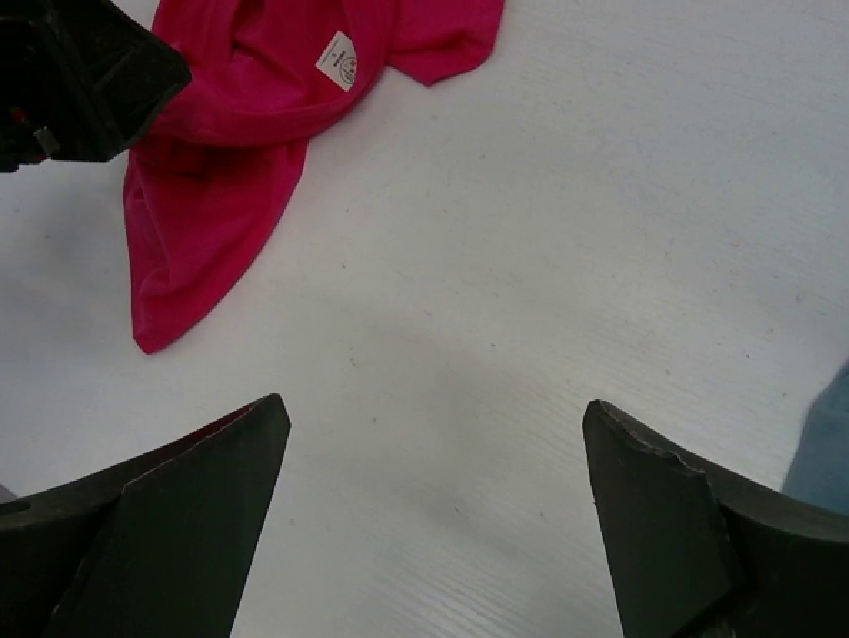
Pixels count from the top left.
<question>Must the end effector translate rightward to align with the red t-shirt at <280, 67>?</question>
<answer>no</answer>
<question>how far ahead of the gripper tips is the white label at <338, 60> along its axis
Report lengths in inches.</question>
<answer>approximately 10.8 inches</answer>
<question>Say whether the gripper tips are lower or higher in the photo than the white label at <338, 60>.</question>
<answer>lower</answer>
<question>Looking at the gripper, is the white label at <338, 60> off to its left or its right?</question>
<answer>left</answer>
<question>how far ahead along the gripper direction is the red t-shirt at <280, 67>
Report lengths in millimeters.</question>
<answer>approximately 254 millimeters</answer>
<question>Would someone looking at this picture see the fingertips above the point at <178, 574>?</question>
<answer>yes</answer>
